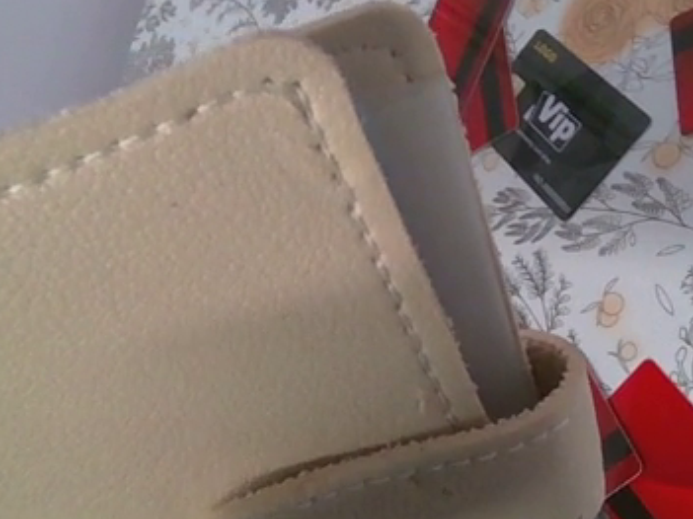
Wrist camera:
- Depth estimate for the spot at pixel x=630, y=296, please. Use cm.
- 30.8 cm
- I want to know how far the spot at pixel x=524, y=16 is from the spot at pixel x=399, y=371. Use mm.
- 349 mm
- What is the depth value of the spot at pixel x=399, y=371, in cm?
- 7.6 cm
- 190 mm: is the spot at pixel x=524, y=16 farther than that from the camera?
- yes
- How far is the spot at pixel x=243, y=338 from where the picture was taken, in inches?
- 2.9 in
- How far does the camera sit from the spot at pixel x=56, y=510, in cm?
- 8.4 cm
